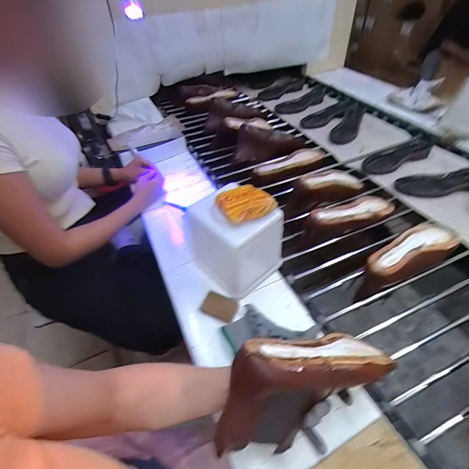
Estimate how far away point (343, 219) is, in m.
0.692
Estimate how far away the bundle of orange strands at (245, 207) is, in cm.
52.2
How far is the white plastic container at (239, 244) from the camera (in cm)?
58.4
